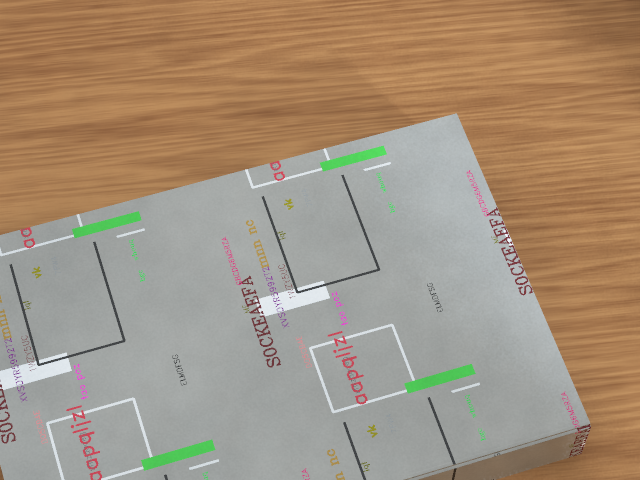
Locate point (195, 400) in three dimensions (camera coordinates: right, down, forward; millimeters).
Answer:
(-42, 54, 619)

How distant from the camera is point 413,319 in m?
0.636

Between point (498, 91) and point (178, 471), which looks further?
point (498, 91)

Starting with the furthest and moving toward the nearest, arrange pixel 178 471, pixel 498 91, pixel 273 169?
1. pixel 498 91
2. pixel 273 169
3. pixel 178 471

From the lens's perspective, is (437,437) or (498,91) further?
(498,91)

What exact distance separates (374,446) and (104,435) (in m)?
0.090

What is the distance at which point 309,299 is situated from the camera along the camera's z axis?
25.15 inches

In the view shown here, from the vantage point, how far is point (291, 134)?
0.700 m

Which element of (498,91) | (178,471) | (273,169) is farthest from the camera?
(498,91)

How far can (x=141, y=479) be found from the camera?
605 millimetres

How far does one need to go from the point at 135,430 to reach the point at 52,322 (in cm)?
5.0

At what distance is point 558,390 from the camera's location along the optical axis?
2.046 ft

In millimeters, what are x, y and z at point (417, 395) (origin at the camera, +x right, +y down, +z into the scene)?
(33, 53, 622)

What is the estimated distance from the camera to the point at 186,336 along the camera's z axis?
24.84 inches

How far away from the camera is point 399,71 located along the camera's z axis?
28.17 inches

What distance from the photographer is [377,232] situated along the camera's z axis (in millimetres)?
652

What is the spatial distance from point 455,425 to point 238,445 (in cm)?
7.3

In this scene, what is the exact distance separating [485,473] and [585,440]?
0.036 m

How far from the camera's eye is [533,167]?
2.281 ft

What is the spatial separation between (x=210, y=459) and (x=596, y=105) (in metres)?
0.215

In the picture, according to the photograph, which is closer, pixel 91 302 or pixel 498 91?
pixel 91 302

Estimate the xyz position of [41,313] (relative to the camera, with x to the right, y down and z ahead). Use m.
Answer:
(-0.096, 0.025, 0.634)

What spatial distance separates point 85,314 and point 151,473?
0.064 meters
